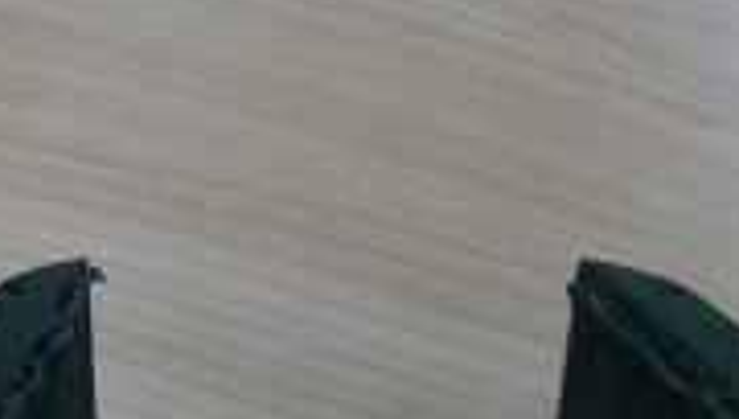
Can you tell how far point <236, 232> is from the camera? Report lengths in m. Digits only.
0.20
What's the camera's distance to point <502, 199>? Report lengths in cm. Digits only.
22
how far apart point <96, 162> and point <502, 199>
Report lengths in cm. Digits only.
10
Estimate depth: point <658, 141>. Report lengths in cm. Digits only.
24
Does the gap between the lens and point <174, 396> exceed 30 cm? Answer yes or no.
No
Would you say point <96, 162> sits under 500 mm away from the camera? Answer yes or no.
Yes
